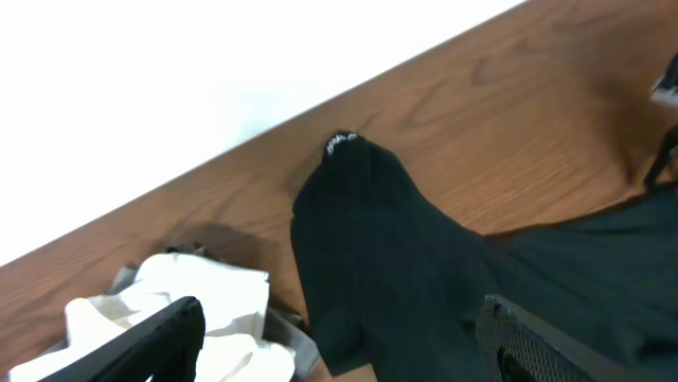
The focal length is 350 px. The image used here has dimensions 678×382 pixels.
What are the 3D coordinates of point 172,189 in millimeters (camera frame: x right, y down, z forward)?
(-254, -3, 514)

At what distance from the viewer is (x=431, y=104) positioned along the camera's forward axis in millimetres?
515

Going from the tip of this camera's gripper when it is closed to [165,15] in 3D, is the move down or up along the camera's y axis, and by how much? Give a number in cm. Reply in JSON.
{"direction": "up", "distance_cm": 20.4}

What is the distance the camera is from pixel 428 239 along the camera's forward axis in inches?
17.15

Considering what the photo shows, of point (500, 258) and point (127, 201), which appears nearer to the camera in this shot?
point (500, 258)

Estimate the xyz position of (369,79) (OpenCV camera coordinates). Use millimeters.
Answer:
(43, -178, 545)

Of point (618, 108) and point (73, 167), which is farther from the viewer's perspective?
point (618, 108)

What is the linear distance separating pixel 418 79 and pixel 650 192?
0.338 meters

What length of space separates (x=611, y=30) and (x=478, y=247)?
0.417 m

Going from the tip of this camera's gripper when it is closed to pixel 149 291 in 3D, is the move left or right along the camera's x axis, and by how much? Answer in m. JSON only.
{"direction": "left", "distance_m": 0.185}

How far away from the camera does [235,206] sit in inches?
19.28

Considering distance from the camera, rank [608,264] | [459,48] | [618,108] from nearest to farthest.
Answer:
[608,264] → [618,108] → [459,48]

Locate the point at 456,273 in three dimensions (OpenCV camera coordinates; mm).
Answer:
(138, 98, 415)

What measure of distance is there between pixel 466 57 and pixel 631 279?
37.2cm

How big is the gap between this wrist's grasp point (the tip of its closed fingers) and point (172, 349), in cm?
4.2

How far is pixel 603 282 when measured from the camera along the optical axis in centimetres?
39.1

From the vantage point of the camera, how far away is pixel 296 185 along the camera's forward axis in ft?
1.613

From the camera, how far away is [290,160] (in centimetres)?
50.7

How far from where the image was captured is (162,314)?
0.257ft

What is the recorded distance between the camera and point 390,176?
18.46 inches

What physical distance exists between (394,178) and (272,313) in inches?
9.03

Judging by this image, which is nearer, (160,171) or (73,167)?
(73,167)

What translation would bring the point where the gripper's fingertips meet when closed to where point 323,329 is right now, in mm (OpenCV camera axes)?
(-20, 130, 312)

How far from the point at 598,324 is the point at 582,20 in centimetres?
46.0

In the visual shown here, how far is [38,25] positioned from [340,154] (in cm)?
33.5

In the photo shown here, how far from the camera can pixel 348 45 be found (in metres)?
0.466

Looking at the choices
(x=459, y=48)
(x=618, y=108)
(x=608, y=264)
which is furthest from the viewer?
(x=459, y=48)
